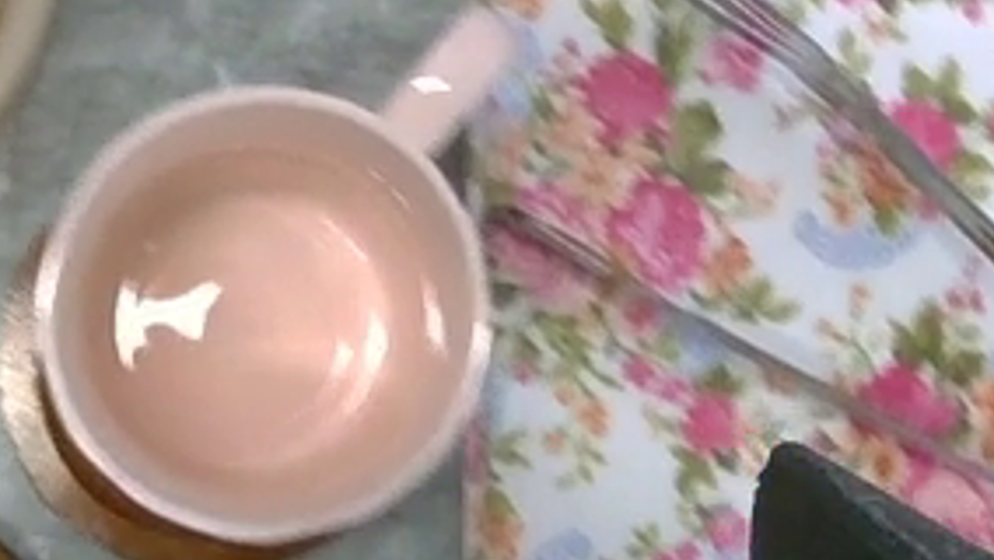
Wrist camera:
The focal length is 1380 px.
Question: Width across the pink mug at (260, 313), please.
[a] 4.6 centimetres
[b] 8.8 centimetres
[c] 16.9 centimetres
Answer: b

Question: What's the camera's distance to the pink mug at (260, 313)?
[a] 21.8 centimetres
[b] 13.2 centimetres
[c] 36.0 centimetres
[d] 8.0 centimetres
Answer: c

